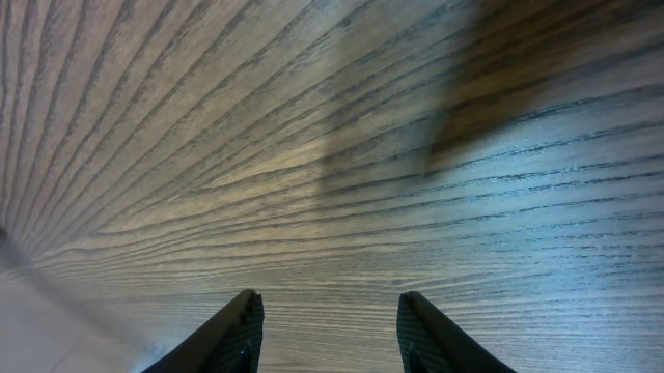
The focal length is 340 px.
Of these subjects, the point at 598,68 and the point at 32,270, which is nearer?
the point at 598,68

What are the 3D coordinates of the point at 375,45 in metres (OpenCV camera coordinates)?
(0.012, -0.035, 0.084)

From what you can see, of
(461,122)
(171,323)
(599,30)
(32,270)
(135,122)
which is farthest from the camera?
(32,270)

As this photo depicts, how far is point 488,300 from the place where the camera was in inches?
5.17

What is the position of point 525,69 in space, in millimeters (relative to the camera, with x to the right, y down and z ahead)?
(44, -26, 75)

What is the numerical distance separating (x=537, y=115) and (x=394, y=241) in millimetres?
67

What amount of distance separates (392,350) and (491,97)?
0.515 feet

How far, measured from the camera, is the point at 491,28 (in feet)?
0.238

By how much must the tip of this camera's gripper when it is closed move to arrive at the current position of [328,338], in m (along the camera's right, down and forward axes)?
(0.000, 0.061, 0.114)

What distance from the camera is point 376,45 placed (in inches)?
3.29

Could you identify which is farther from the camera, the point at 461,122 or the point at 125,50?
the point at 125,50

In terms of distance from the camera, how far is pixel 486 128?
87mm

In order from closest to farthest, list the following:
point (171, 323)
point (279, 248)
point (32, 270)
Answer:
point (279, 248)
point (171, 323)
point (32, 270)

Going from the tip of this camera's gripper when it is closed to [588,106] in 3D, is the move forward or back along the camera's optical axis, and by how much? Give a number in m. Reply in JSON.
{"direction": "back", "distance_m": 0.019}

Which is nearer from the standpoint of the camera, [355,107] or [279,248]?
[355,107]

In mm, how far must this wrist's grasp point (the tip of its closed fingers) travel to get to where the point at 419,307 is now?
27

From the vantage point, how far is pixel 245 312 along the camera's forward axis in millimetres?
81

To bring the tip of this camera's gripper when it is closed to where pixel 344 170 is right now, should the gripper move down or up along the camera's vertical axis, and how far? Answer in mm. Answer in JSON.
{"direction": "up", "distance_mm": 40}

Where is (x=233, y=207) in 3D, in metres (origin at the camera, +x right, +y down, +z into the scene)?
(-0.043, 0.010, 0.152)

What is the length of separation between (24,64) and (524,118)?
189 millimetres

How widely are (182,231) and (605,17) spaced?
191mm

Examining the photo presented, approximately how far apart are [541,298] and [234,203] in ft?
0.415

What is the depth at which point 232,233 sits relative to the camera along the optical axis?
0.168 m

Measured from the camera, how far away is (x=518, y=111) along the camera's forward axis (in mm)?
82

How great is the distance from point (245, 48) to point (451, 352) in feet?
0.301

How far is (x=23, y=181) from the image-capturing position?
22.5 centimetres

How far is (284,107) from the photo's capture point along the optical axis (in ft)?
0.348
